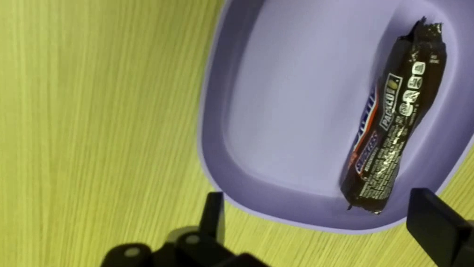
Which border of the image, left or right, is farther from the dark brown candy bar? Left
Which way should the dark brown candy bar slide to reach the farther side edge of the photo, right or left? Left
